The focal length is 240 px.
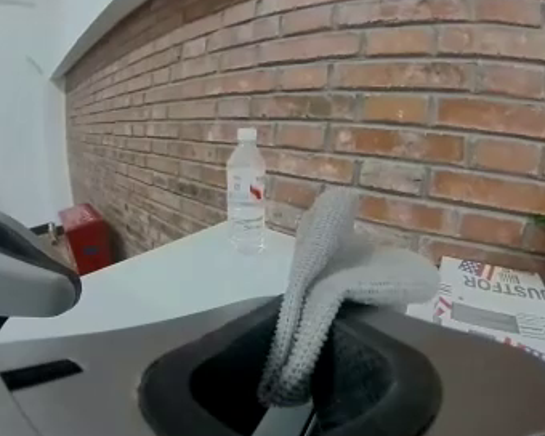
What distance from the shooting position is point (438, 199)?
341 mm

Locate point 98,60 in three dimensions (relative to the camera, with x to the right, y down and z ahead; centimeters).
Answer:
(-101.3, -83.8, 103.9)

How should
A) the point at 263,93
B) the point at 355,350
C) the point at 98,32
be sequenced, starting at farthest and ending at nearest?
the point at 98,32 → the point at 263,93 → the point at 355,350

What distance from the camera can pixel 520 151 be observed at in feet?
0.802

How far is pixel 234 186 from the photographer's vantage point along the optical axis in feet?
1.330

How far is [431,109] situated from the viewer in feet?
1.004

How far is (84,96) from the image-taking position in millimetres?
1283

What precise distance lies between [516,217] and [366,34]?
1.308 feet

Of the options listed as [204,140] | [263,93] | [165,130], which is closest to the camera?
[263,93]

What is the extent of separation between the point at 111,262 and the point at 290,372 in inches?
57.24

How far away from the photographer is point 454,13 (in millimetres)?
230

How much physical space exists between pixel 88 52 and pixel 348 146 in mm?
1768

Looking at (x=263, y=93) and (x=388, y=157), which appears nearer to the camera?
(x=388, y=157)

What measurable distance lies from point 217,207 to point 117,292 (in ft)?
1.211

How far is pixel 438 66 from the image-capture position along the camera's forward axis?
0.910 ft

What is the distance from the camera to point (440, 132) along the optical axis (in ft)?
1.015

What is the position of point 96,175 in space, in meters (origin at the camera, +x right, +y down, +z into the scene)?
(-1.088, -0.225, 1.323)

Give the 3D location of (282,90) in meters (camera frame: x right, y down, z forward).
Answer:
(0.018, -0.261, 0.452)

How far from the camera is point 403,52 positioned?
0.987 ft

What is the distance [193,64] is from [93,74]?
1.064 metres

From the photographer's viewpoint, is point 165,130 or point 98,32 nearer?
point 165,130

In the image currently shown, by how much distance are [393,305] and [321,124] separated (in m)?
0.398

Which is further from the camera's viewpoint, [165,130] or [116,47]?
[116,47]
